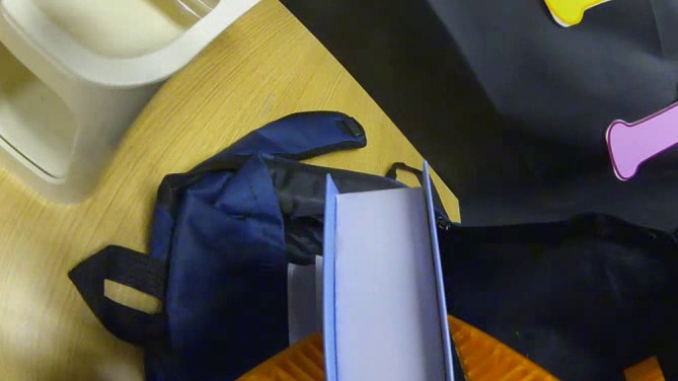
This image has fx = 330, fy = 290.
Query: From this vantage point, how far off is the book near (385, 298) (centimeters)?
Result: 11 cm
Query: From this vantage point, how far off is the open navy schoolbag near (217, 257) (centimeters)?
Result: 19 cm
Query: From this vantage point, how far off is point (204, 311) (centimeters)?
Result: 17 cm
Query: From this vantage point, how far off is point (504, 159) (centimeters)?
Result: 54 cm
Query: From this vantage point, how far off is point (480, 122) (centimeters)?
Result: 48 cm
Query: From this vantage point, how far off is point (399, 226) (centimeters)?
Result: 13 cm
Query: More than 30 cm between the camera and point (495, 148)? Reply YES or NO.
Result: YES
Query: What distance is point (471, 364) from the camera at (centimeters)?
Result: 9 cm
